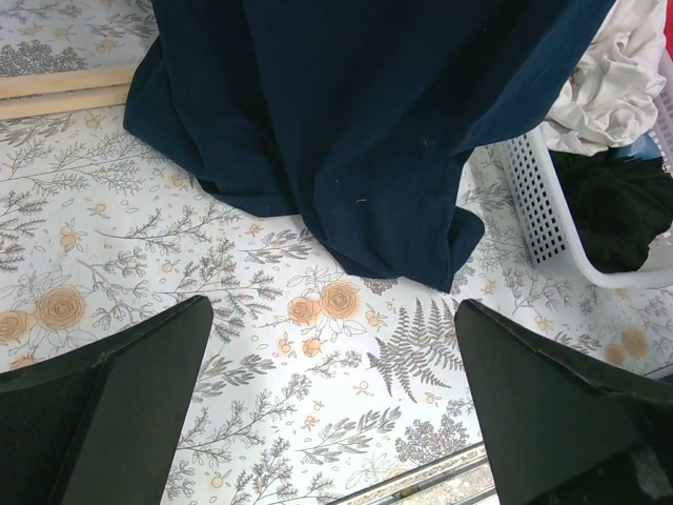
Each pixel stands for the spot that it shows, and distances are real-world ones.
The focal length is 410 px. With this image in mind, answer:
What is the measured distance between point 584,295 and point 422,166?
0.298 metres

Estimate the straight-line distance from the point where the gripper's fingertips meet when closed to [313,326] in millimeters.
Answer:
278

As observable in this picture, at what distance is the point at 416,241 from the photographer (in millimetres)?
414

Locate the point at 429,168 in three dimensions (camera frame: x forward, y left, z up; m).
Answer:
(0.398, -0.087, 0.087)

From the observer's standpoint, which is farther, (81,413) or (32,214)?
(32,214)

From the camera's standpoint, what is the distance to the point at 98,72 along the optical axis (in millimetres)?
404

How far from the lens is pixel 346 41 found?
0.285 metres

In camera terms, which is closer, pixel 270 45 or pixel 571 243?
pixel 270 45

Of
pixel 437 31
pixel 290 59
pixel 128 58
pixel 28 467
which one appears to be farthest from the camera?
pixel 128 58

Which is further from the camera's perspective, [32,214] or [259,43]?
[32,214]

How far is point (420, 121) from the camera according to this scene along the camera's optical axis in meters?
0.347

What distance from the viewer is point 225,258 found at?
1.378 feet

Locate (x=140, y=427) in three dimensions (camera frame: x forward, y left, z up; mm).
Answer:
(101, 50, -42)

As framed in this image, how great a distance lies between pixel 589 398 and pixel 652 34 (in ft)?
2.078

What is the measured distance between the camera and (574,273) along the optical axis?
0.421 meters

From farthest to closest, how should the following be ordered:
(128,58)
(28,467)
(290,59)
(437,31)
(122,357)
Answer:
(128,58)
(290,59)
(437,31)
(122,357)
(28,467)

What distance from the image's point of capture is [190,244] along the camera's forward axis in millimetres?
415

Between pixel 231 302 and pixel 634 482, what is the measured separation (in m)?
0.377

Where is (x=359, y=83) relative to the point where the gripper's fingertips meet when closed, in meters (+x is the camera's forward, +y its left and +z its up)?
(0.147, -0.018, 0.145)

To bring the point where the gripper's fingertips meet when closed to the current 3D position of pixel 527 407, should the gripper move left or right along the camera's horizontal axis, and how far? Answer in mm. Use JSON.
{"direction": "right", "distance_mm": 49}

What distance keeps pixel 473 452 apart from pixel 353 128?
34.6 centimetres

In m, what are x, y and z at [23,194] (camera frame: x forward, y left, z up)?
(0.390, 0.305, 0.062)

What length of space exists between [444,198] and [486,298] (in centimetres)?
14.3

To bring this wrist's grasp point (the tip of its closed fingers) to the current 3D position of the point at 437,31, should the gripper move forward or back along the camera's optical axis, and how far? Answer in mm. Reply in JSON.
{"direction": "forward", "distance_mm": 89}

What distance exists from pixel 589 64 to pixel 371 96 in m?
0.349

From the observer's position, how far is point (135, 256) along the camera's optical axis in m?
0.398

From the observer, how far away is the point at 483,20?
0.219 metres
